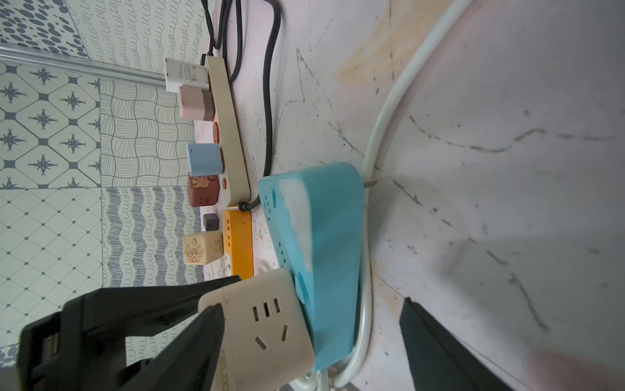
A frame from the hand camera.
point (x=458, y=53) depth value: 4 in
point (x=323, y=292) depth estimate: 5 in
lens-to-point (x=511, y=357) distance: 3 in
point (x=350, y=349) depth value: 6 in
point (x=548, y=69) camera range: 3 in
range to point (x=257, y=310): 5 in
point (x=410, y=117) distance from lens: 5 in
